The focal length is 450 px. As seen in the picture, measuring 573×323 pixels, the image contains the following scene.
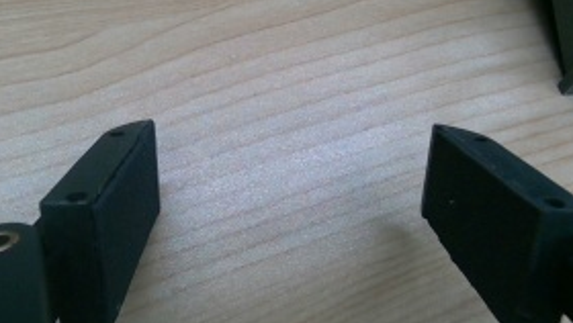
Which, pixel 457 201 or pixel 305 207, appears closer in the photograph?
pixel 457 201

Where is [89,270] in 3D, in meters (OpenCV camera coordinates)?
(-0.028, 0.016, 0.062)

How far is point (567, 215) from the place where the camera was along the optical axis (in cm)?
6.6

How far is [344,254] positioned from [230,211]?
29mm

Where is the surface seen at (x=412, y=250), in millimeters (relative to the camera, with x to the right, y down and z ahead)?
(30, 21, 113)

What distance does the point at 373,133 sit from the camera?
4.97 inches

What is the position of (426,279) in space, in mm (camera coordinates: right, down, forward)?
(33, 28, 110)

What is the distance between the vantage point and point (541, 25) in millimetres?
157

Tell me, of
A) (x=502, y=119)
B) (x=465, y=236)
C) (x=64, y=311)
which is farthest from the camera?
(x=502, y=119)

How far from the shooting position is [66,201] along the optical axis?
0.197 feet

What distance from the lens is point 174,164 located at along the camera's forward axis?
0.368 feet

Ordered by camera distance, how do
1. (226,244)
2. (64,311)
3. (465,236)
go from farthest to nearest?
1. (226,244)
2. (465,236)
3. (64,311)

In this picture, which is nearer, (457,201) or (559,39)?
(457,201)

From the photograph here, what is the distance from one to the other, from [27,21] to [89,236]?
0.096 meters

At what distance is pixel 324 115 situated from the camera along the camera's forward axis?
0.414ft

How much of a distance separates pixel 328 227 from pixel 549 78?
0.299 feet

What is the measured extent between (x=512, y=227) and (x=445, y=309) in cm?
4.3

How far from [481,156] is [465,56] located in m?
0.075

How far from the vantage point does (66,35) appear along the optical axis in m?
0.124

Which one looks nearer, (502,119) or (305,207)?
(305,207)

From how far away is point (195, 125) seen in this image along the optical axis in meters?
0.118

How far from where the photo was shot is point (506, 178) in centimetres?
7.5

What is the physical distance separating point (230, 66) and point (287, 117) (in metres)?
0.023
